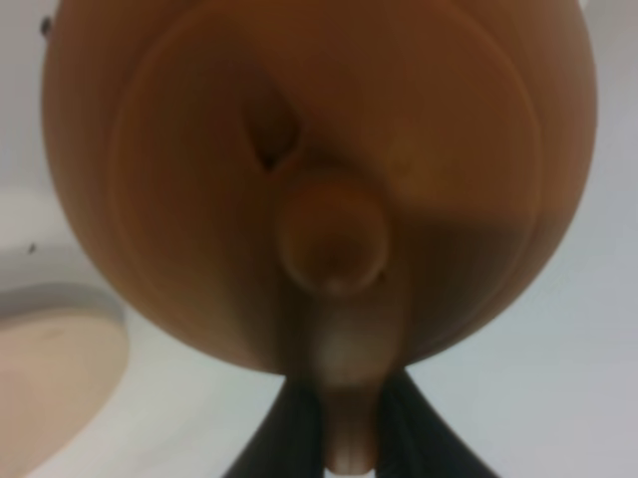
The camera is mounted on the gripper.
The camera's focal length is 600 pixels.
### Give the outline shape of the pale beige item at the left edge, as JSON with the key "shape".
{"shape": "rounded"}

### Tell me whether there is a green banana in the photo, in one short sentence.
No, there is no green banana in the photo.

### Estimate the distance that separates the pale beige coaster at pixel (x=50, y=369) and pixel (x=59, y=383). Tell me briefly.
I get 1.4cm.

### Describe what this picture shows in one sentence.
A blurry close-up of a large, rounded brown object with a knob-like part in its middle, above a pale surface, with dark gripper-like parts at the bottom edge and a pale beige rounded item at the left.

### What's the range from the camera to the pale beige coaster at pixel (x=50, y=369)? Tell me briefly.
20.9cm from the camera.

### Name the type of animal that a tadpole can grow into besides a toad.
A frog

